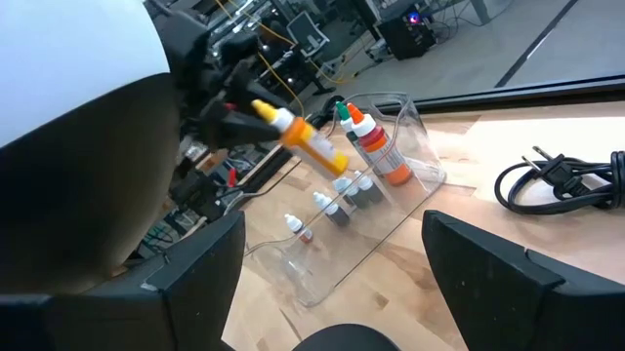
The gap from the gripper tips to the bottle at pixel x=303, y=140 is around 0.223 m.
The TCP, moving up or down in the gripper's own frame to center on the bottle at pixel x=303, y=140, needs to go 0.027 m down.
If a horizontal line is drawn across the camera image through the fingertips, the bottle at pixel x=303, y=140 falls above it.
